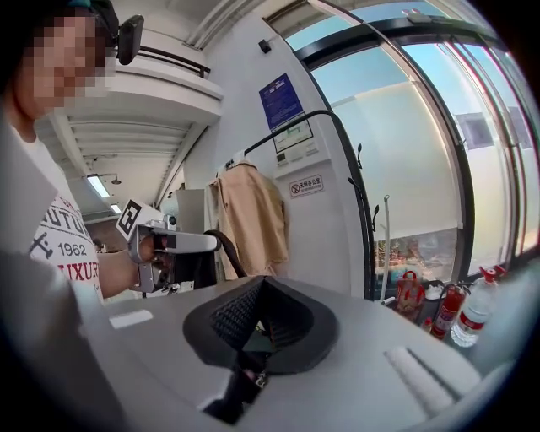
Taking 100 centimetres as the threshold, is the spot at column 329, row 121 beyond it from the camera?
No
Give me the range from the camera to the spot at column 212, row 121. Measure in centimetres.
135.9 centimetres
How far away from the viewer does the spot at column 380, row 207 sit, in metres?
0.831 metres
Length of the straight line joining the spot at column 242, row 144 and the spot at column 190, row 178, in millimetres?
1395 millimetres
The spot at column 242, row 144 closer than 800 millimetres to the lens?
No
